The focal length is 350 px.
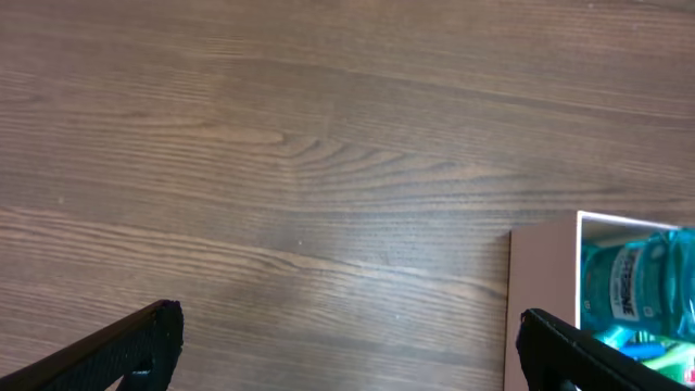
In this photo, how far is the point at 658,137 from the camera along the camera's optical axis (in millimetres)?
398

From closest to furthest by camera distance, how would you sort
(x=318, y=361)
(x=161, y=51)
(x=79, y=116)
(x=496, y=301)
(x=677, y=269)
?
(x=677, y=269) → (x=318, y=361) → (x=496, y=301) → (x=79, y=116) → (x=161, y=51)

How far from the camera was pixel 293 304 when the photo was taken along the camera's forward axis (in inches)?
13.07

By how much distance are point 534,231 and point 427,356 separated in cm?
15.0

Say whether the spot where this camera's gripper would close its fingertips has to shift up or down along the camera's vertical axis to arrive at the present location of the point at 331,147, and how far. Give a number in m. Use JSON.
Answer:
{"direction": "up", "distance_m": 0.086}

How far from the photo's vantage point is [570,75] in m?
0.413

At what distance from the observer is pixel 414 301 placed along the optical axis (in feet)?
1.111

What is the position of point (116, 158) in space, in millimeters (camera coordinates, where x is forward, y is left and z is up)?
(359, 238, 39)

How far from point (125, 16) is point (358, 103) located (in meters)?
0.289

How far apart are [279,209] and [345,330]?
0.438 ft

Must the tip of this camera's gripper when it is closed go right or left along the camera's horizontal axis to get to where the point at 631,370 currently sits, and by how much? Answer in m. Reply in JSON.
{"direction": "right", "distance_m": 0.051}

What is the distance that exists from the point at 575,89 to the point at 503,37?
0.104 meters

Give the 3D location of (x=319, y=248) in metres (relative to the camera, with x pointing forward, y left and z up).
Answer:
(0.347, 0.028, -0.051)

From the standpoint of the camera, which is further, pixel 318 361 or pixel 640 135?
pixel 640 135

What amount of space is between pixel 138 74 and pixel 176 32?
66 mm

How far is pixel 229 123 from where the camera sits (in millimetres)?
376

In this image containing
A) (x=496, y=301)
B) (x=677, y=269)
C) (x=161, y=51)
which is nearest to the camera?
(x=677, y=269)

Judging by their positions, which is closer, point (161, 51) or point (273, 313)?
point (273, 313)

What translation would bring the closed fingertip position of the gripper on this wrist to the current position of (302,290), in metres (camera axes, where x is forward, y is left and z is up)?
(0.241, 0.043, -0.056)

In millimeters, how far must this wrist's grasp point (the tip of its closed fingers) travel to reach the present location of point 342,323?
250

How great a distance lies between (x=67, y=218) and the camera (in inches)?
13.42

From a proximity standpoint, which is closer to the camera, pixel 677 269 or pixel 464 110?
pixel 677 269

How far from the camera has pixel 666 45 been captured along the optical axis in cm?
43.1

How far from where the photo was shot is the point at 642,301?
244 millimetres

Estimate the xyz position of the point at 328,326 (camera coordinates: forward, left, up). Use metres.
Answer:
(0.329, 0.019, -0.121)

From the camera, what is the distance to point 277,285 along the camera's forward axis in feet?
1.102

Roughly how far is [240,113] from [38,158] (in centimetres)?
20.7
